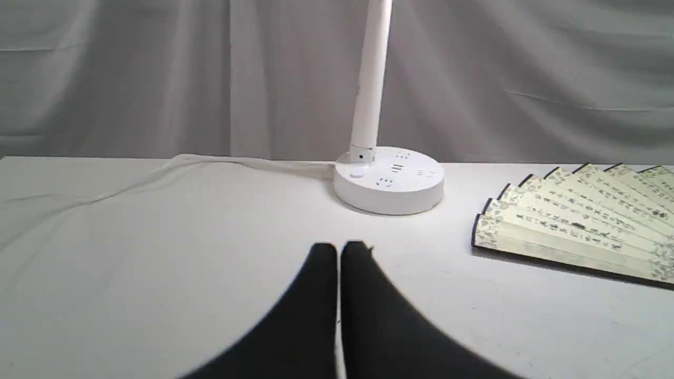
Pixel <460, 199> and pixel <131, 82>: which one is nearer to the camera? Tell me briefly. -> That's pixel <460, 199>.
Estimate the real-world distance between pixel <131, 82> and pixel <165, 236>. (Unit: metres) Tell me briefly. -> They're about 1.0 metres apart.
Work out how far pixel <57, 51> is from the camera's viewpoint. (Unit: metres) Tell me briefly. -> Depth: 1.4 metres.
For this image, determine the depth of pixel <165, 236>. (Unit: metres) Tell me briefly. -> 0.5 metres.
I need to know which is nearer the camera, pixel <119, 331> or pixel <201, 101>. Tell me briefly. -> I'd say pixel <119, 331>.
